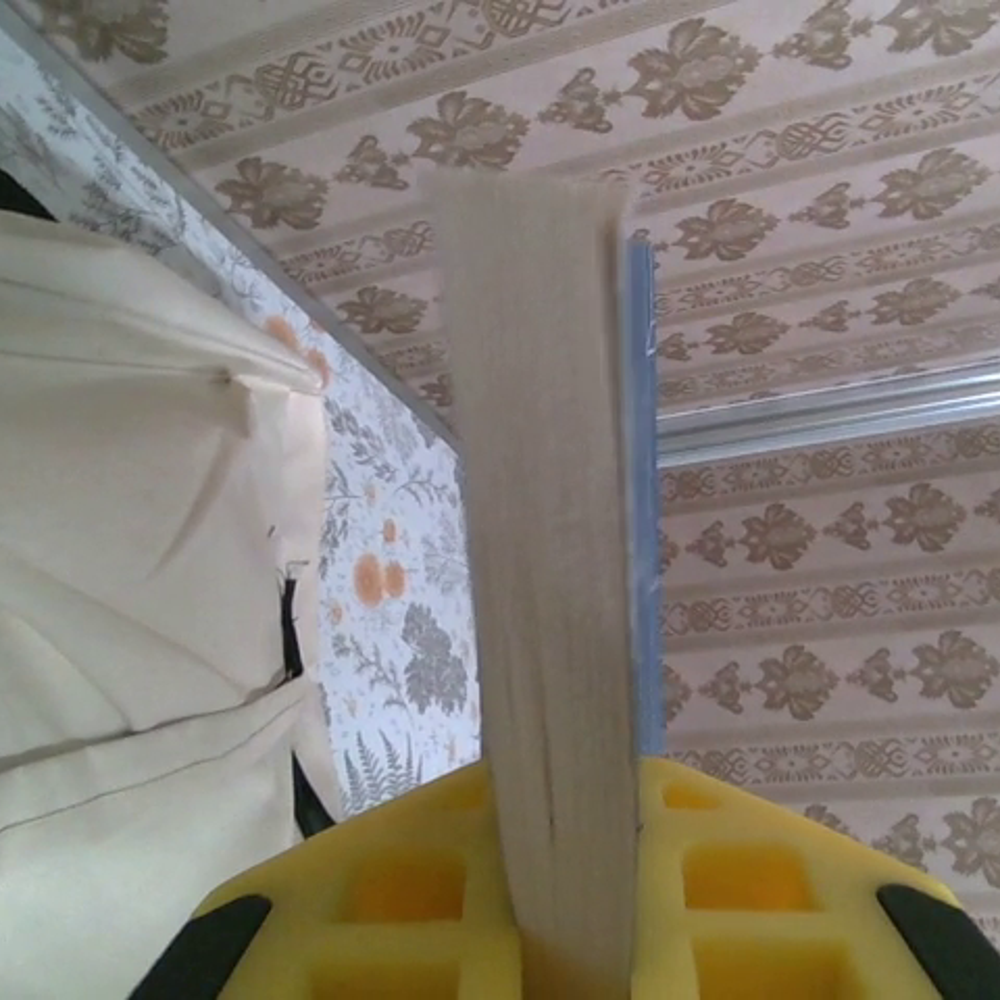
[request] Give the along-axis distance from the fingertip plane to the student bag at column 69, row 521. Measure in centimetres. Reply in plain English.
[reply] The student bag at column 69, row 521 lies ahead of the gripper tips, along the gripper axis, by 18.9 cm.
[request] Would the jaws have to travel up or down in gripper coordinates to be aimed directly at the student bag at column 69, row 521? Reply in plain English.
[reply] In the gripper frame, pointing straight at the student bag at column 69, row 521 requires the gripper to move down.
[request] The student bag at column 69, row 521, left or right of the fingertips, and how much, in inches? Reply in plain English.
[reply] Measured sideways from the fingers, the position of the student bag at column 69, row 521 is 7.0 in to the left.
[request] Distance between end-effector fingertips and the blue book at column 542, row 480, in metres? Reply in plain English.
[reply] Measured at the fingertips, my distance to the blue book at column 542, row 480 is 0.053 m.
